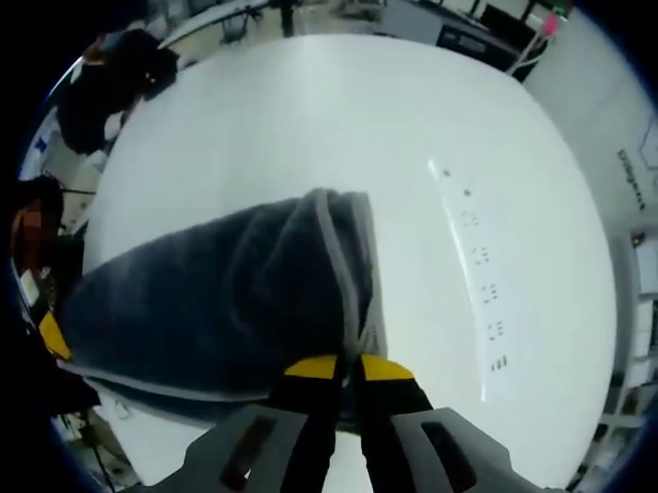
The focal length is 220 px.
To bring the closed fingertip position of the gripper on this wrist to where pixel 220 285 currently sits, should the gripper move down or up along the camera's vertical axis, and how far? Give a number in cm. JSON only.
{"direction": "up", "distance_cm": 3.6}

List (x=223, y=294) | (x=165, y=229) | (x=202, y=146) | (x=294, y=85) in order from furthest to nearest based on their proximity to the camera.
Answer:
(x=294, y=85), (x=202, y=146), (x=165, y=229), (x=223, y=294)

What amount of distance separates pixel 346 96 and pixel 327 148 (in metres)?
0.11

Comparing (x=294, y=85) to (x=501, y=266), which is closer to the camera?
(x=501, y=266)

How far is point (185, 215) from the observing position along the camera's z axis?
0.18 metres

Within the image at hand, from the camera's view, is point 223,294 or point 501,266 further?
point 501,266

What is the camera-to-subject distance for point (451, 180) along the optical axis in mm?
217

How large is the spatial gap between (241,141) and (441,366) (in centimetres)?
32.1

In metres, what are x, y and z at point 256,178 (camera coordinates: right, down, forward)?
(-0.087, -0.080, 0.199)

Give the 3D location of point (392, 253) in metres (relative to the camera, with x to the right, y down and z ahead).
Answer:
(0.044, -0.003, 0.191)

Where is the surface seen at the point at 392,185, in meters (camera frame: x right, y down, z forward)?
(0.050, -0.072, 0.207)

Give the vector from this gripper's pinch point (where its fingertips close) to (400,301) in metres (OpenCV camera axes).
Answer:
(0.039, -0.017, 0.053)

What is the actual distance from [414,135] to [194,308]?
0.29 metres

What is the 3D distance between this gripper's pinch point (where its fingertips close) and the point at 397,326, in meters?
0.06

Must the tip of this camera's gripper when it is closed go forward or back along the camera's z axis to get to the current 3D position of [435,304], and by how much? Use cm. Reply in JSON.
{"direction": "forward", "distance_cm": 5.5}

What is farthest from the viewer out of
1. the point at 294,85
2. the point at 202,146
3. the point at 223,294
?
the point at 294,85

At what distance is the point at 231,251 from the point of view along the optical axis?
0.469ft

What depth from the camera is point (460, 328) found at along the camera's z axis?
0.18 meters

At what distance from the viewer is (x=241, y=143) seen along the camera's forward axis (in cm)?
21.0

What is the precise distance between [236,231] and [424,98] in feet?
1.07

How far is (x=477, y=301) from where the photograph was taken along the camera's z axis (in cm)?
18.6

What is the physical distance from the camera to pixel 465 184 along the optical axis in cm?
21.7

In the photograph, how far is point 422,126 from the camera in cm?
23.5

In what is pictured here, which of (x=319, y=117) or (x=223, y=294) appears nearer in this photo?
(x=223, y=294)

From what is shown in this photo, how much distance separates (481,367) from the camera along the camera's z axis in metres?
0.17

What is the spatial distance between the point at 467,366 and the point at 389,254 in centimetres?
13.9

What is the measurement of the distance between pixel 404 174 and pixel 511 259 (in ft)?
0.53
